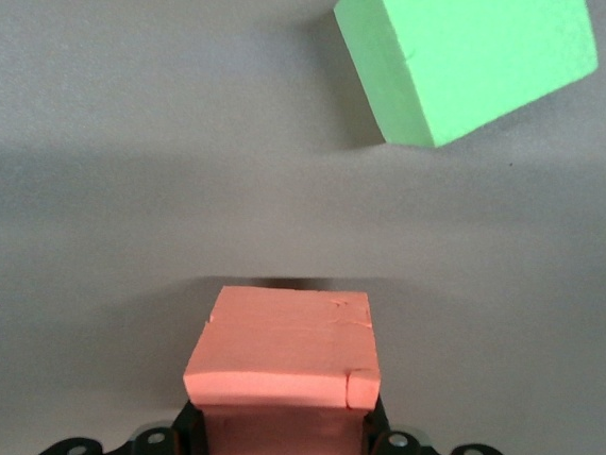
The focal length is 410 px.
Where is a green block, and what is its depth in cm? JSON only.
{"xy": [443, 66], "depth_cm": 12.9}
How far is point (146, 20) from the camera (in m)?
0.166
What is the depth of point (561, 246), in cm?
21.6
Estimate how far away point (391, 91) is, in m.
0.151
